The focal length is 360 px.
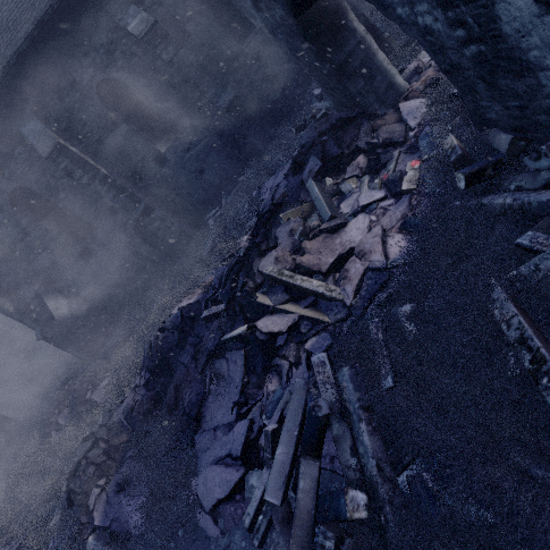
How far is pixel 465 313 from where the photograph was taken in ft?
10.6

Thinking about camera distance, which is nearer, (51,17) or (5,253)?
(51,17)

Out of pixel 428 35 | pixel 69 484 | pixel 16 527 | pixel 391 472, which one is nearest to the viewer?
pixel 391 472

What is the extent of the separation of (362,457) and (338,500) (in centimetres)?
42

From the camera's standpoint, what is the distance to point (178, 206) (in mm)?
12636

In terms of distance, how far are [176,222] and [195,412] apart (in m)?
7.26

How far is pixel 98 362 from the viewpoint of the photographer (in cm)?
1140

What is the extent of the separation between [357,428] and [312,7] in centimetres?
597

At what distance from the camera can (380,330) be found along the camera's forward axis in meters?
3.80

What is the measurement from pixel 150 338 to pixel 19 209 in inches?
252

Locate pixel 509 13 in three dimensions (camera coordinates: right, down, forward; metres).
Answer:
(1.73, -1.93, 2.49)

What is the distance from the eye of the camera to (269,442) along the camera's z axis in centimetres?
434

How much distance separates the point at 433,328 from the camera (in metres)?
3.44

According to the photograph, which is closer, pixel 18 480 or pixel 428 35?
pixel 428 35

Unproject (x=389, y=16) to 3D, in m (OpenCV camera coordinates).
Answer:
(1.18, -2.68, 3.51)

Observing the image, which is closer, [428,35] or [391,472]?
[391,472]

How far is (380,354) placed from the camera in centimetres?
360

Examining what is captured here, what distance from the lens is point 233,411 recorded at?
17.2 feet

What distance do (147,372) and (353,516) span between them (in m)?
5.66

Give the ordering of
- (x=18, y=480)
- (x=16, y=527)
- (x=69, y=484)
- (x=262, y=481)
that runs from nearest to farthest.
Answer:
(x=262, y=481), (x=69, y=484), (x=16, y=527), (x=18, y=480)

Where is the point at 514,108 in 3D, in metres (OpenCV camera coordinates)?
(2.32, -1.62, 3.37)

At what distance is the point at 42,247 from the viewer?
39.4 ft

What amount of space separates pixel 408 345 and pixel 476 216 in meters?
1.51
